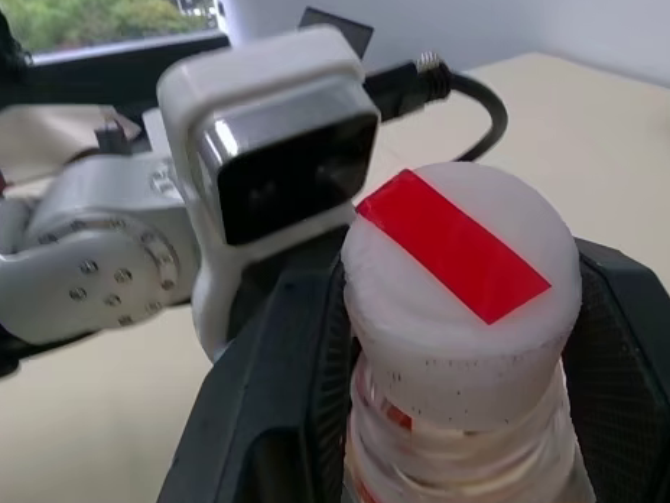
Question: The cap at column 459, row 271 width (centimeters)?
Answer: Around 3.2 cm

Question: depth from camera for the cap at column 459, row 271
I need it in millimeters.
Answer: Around 77 mm

